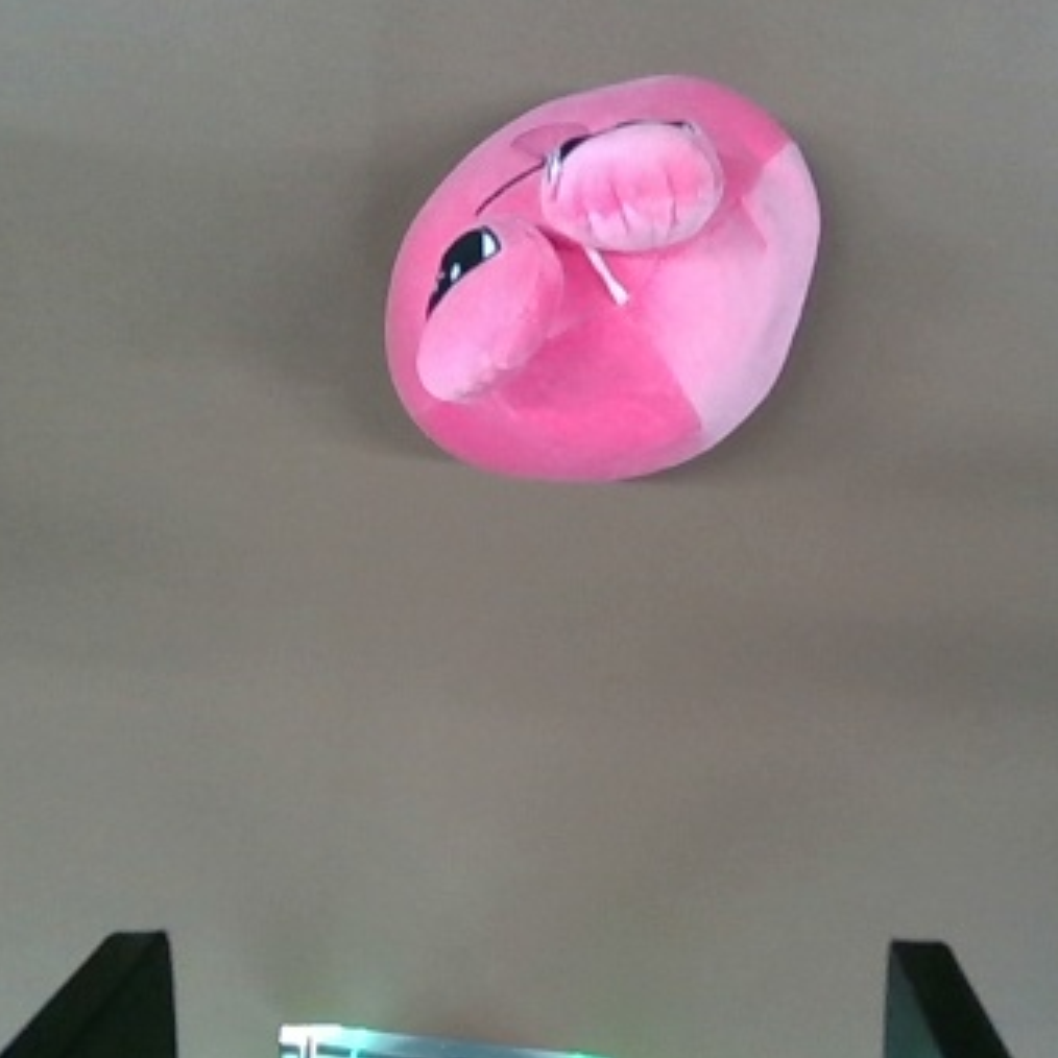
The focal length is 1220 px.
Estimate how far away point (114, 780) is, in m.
0.648
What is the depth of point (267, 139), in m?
0.538
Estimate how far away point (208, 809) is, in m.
0.654
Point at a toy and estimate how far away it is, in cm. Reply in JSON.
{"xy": [599, 286], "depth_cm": 40.0}
